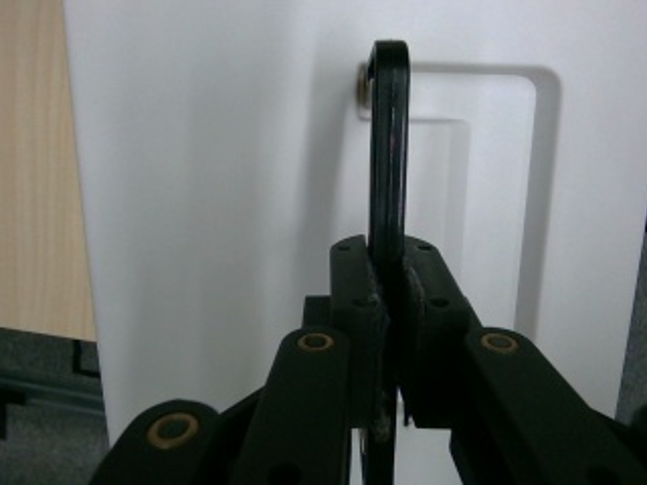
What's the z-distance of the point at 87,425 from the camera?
1086 millimetres
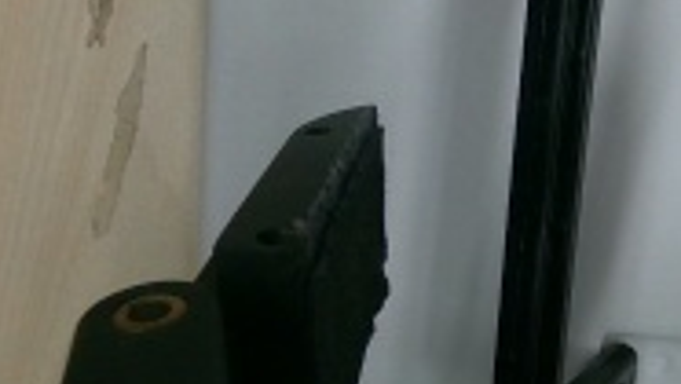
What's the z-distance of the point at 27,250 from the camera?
216 millimetres
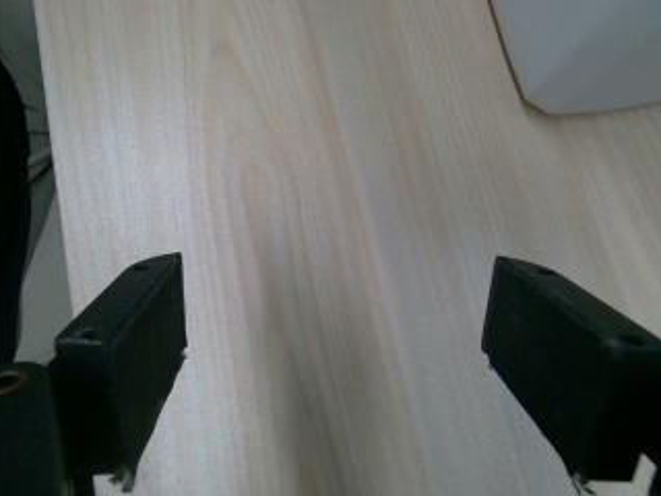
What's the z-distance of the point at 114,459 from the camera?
66 millimetres
